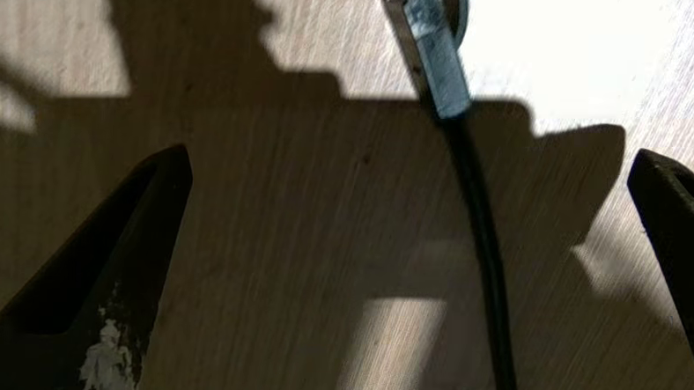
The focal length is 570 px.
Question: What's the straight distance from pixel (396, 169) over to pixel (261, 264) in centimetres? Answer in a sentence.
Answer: The distance is about 5 cm.

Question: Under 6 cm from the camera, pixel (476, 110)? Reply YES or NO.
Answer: NO

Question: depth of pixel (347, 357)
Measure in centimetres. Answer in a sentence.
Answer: It's roughly 17 cm from the lens.

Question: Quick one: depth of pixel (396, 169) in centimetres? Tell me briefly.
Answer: 14 cm.

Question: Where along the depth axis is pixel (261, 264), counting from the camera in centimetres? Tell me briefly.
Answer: 16 cm from the camera.

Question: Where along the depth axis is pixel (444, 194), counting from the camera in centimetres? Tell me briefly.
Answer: About 15 cm from the camera.

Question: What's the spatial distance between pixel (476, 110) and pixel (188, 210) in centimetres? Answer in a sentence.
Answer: My estimate is 8 cm.

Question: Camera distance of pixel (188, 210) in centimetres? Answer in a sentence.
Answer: It's 15 cm away.

